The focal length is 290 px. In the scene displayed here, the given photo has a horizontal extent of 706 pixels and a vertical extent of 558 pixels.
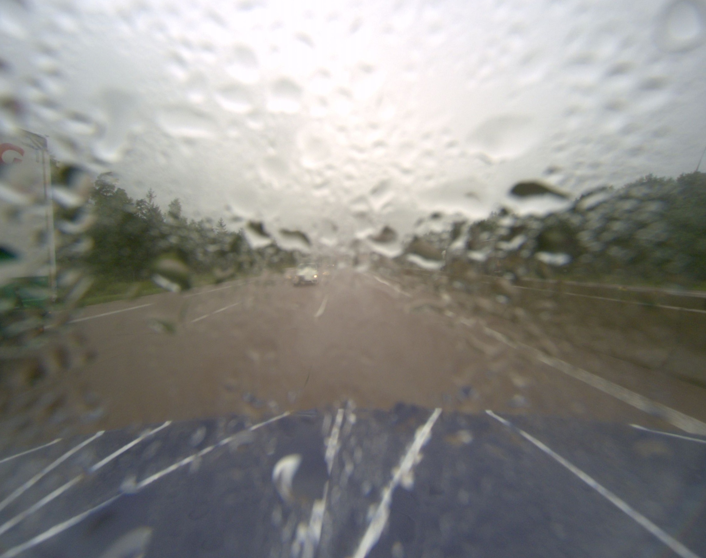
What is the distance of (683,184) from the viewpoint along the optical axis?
1884 inches

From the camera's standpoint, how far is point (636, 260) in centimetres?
4773

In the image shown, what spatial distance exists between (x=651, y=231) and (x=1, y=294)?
58.1 m

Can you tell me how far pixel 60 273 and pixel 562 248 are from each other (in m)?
73.3

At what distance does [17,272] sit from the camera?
451 cm

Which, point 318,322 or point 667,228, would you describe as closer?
point 318,322

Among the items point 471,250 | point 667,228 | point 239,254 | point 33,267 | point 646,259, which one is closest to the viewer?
point 33,267

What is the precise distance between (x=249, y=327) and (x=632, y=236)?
5895cm

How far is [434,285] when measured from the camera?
1281cm

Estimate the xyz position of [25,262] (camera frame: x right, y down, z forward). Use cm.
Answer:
(-558, -29, 462)

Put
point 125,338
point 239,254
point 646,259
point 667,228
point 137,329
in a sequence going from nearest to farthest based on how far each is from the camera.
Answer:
point 125,338
point 137,329
point 667,228
point 646,259
point 239,254

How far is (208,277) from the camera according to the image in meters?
46.2

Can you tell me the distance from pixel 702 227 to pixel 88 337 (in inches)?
2367

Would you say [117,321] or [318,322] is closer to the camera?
[318,322]

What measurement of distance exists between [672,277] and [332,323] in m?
54.2

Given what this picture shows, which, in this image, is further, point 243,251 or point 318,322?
point 243,251

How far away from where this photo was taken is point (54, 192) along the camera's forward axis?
5123 mm

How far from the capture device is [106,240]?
30811mm

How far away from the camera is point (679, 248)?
37.9 metres

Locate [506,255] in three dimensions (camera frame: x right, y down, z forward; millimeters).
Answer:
(14628, -2330, 28472)

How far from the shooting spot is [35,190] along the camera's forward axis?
4778mm

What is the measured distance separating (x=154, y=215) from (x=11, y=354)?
4031cm

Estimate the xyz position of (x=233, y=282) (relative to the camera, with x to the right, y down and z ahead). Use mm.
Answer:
(-10977, 334, 25696)
